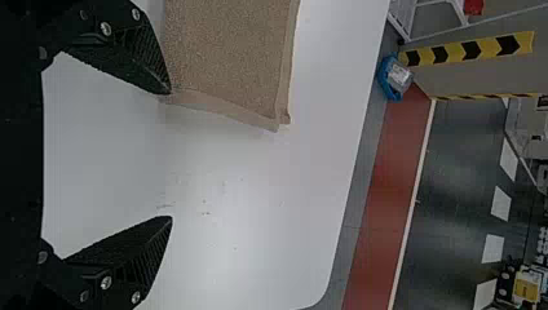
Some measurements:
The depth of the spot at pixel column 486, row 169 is 15.1 ft.
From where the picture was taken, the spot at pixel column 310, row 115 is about 1.3 ft away.
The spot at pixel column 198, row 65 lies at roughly 0.9 ft from the camera.
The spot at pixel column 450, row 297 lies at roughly 12.9 ft from the camera.
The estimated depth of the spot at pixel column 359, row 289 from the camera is 7.2 ft.
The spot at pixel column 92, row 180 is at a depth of 0.8 ft.
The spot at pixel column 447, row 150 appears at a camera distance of 10.6 ft.
